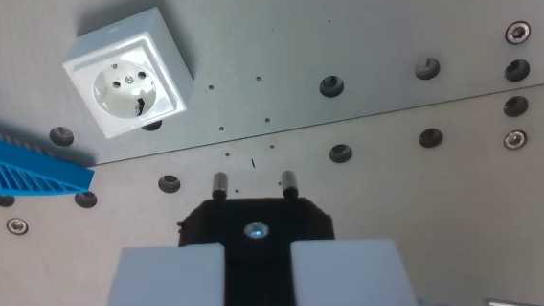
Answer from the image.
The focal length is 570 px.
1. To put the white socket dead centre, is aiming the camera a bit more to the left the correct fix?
Yes
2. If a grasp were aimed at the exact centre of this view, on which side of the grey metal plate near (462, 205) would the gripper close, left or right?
Left
